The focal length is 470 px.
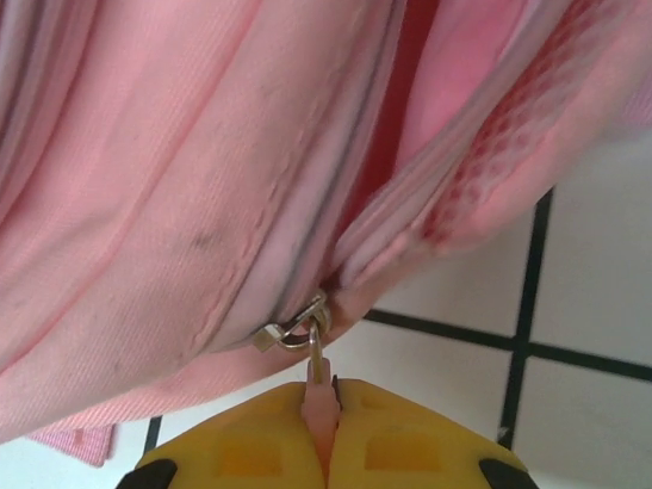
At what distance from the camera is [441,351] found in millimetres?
128

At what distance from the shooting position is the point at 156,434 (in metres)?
0.15

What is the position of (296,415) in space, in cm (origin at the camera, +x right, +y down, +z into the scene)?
(-0.5, 2.8, 7.7)

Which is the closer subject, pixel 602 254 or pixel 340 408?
pixel 340 408

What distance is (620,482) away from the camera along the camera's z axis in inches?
4.51

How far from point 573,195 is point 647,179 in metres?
0.02

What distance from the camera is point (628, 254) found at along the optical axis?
0.390 feet

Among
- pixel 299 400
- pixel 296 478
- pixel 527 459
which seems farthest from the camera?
pixel 527 459

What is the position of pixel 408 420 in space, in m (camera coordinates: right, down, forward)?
(0.013, 0.027, 0.074)

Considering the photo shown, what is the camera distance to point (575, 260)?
0.400 feet

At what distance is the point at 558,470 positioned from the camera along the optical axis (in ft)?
0.39

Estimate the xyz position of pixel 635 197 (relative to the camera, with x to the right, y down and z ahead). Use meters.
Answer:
(0.079, -0.012, 0.120)

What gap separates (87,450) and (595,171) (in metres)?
0.17

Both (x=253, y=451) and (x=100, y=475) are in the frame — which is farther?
(x=100, y=475)

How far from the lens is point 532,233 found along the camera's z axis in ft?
0.41

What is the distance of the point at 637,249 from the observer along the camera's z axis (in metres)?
0.12

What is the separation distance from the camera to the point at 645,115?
0.12 meters

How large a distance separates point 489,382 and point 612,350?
0.100ft

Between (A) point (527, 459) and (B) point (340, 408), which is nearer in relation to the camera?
(B) point (340, 408)

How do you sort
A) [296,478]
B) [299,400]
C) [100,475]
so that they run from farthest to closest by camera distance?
[100,475] → [299,400] → [296,478]

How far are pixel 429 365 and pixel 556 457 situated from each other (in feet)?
0.12

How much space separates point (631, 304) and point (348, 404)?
0.08 metres
